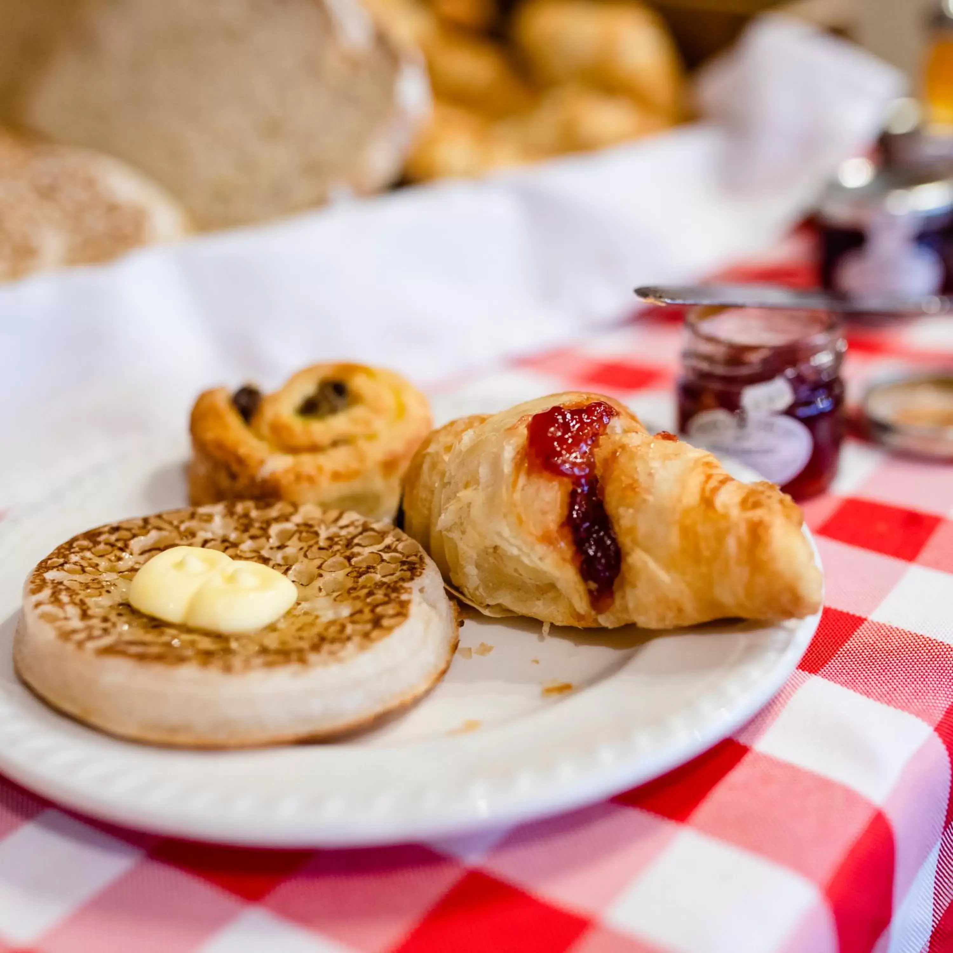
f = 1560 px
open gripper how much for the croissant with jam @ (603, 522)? About 4.6 cm
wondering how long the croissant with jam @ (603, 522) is About 8.9 cm
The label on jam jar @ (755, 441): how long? About 3.3 cm
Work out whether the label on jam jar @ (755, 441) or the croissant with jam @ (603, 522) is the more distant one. The label on jam jar
